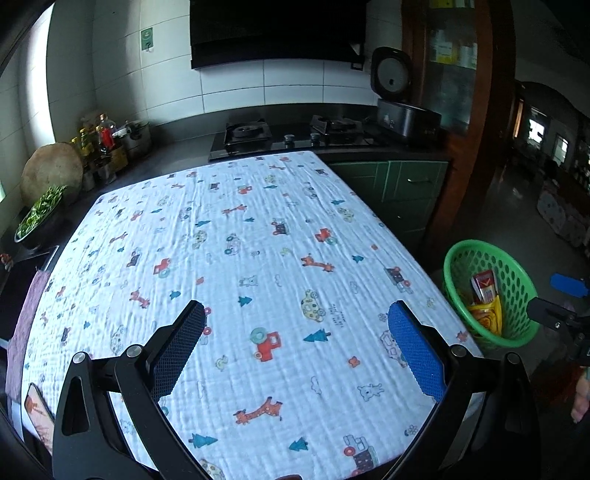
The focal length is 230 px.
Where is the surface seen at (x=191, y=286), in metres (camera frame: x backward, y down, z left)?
(-0.309, 0.071, 0.157)

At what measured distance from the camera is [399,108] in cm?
82.3

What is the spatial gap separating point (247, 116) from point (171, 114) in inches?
16.67

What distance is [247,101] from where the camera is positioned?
1027 millimetres

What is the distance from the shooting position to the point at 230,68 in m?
0.882

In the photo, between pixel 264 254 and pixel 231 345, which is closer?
pixel 231 345

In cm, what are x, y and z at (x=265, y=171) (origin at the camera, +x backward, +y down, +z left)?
(-60.9, -18.5, 8.7)

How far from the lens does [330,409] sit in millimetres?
184

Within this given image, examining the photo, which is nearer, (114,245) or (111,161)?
(114,245)

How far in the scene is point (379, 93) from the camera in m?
0.941

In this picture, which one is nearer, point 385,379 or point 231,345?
point 385,379

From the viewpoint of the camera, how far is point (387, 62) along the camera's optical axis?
836 mm

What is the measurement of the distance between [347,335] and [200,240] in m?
0.295

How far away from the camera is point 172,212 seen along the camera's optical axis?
0.462 metres

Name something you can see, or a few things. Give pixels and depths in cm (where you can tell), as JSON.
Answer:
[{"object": "gas hob", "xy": [291, 133]}, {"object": "rice cooker", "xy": [401, 106], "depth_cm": 81.0}, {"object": "white animal-print cloth", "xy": [239, 259], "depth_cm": 35.2}]

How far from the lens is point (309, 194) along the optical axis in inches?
20.05

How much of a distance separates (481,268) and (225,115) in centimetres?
126.1

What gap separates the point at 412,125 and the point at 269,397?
1057mm
